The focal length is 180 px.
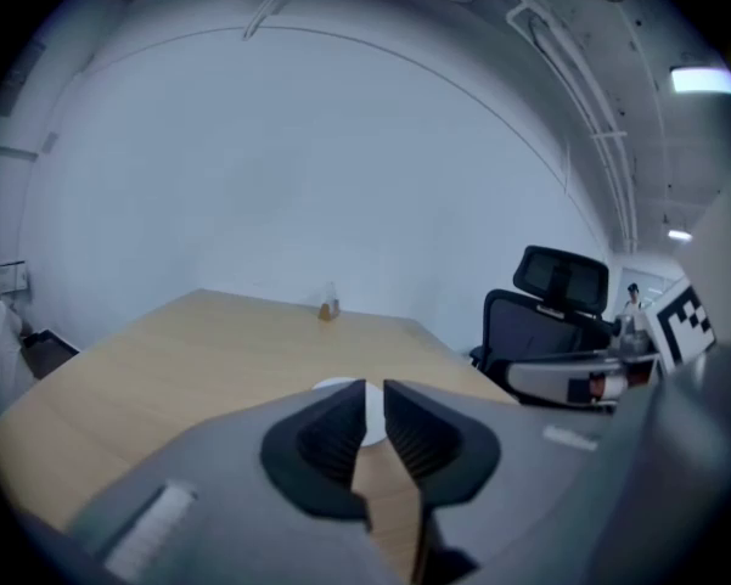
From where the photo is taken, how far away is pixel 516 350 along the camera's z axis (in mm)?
543

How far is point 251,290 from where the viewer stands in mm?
628

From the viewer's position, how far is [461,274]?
2.627 ft

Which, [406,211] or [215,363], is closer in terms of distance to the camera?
[215,363]

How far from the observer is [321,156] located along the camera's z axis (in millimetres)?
588

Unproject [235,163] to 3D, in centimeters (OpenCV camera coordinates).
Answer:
(-48.6, -48.4, 51.7)

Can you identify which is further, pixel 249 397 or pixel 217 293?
pixel 217 293

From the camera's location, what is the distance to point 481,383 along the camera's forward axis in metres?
0.389

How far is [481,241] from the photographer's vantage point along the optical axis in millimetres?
795

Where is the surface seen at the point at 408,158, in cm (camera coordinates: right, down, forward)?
(17.7, -55.7, 65.5)

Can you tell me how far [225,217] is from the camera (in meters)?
0.552

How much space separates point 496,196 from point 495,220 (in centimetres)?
13.3

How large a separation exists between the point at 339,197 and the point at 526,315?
2.565 feet

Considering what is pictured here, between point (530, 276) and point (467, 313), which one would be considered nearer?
point (530, 276)

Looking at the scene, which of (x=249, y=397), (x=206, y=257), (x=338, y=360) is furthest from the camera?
(x=206, y=257)

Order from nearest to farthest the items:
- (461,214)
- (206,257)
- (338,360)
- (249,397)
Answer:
(249,397) → (338,360) → (206,257) → (461,214)

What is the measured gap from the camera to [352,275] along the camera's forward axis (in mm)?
701

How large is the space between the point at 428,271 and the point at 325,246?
1.444 ft

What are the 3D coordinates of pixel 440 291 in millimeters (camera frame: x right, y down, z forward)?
(339, -6, 792)

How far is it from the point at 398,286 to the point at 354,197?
390mm

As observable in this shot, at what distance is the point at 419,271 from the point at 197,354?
767mm

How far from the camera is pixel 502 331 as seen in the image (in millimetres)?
576

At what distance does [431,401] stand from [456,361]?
50.3 cm
